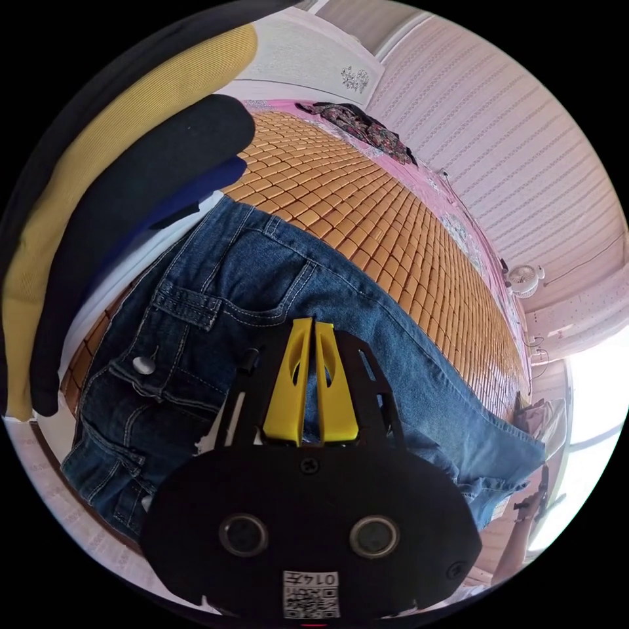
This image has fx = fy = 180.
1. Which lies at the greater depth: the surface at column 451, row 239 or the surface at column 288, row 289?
the surface at column 451, row 239
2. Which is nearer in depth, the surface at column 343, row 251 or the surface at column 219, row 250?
the surface at column 219, row 250
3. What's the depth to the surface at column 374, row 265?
25.9 cm
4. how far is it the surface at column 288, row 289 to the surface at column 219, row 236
9.1 cm
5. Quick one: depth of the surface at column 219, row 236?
16.1 cm
